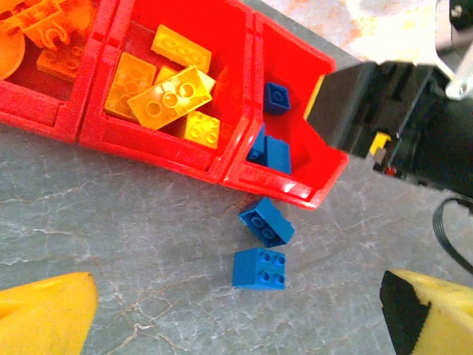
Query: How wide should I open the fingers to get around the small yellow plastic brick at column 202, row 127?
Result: Roughly 1.2 in
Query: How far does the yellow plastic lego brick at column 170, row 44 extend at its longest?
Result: Roughly 2.5 in
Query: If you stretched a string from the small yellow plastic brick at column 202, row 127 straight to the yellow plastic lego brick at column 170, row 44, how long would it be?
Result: Roughly 4.7 in
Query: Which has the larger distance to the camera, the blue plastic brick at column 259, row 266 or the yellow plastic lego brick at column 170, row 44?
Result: The yellow plastic lego brick
